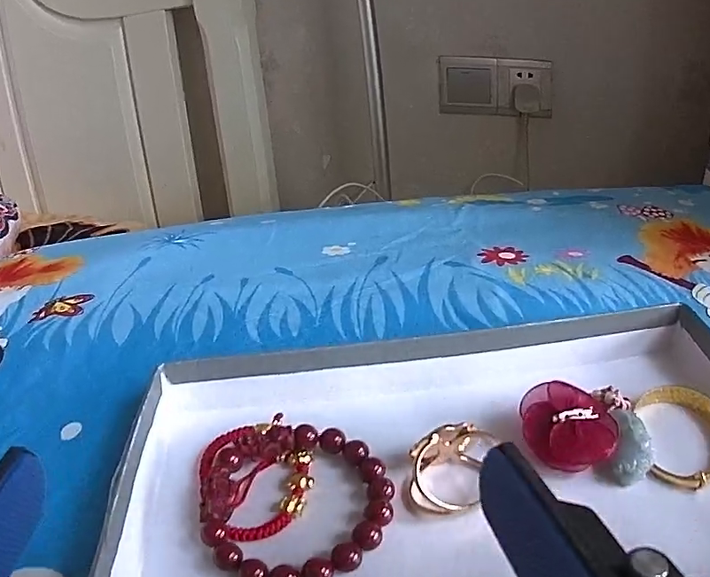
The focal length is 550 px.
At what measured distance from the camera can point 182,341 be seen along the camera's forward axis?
0.32 m

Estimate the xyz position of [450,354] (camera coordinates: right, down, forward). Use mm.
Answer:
(48, 32, 267)

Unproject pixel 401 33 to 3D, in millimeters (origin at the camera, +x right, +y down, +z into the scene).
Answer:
(78, -368, 734)

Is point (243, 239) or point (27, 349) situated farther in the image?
point (243, 239)

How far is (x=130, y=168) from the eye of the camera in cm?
81.3

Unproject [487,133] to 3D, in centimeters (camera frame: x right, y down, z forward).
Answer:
(20.6, -23.3, 79.5)

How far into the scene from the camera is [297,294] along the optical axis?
1.205ft

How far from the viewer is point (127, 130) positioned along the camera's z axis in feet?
2.57

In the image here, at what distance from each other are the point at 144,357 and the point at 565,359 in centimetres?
23.9

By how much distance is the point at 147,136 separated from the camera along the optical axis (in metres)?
0.79

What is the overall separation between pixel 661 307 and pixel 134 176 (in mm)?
783

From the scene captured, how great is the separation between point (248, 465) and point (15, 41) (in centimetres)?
85.6

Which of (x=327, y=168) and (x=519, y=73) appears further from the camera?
(x=327, y=168)

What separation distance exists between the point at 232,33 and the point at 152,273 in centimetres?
45.3

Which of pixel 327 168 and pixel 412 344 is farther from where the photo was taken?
pixel 327 168

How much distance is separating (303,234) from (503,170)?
1.584 ft

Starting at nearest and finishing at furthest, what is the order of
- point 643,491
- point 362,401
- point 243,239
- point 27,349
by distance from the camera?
point 643,491 → point 362,401 → point 27,349 → point 243,239

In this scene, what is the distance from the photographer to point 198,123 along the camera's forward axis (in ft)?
2.60

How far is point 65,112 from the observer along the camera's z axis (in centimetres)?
77.0

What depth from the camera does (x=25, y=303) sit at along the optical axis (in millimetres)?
359

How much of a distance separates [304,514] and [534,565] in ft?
0.45

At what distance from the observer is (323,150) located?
0.83 metres

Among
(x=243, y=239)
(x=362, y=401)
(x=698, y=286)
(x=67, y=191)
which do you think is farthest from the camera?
(x=67, y=191)
